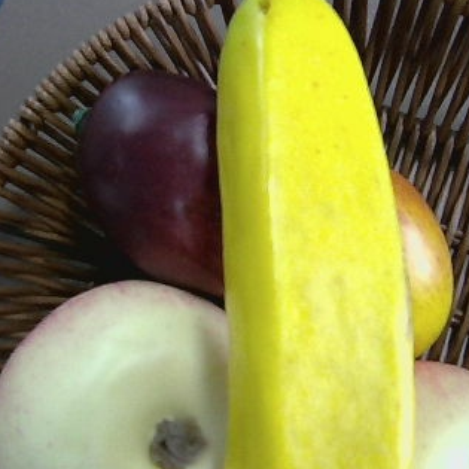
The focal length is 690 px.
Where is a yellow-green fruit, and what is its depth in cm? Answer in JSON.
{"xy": [428, 261], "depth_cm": 19.0}
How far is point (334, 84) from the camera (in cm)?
15.7
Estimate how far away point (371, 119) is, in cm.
15.8
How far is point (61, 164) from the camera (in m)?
0.221
